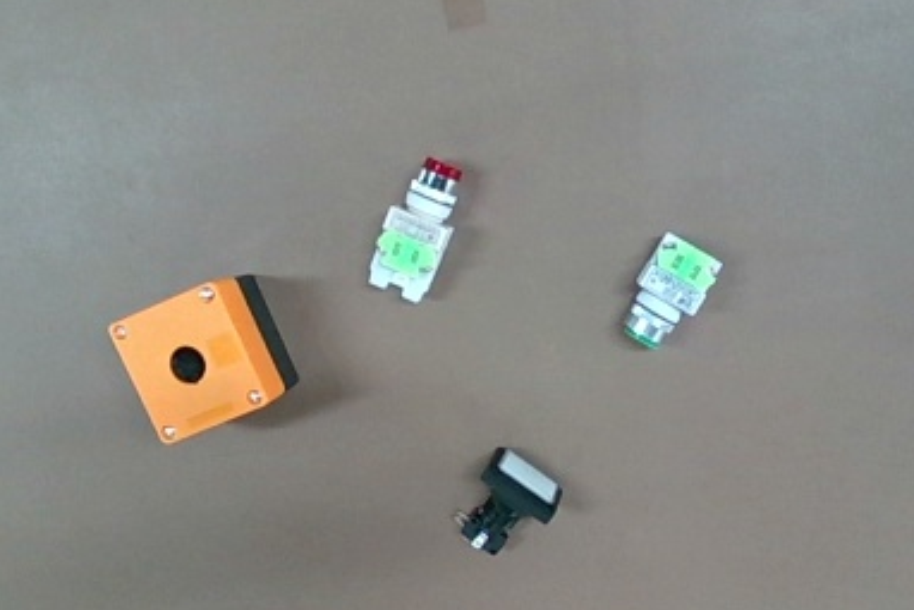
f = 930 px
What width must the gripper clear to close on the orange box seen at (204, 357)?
around 86 mm

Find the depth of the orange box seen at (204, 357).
around 528 mm

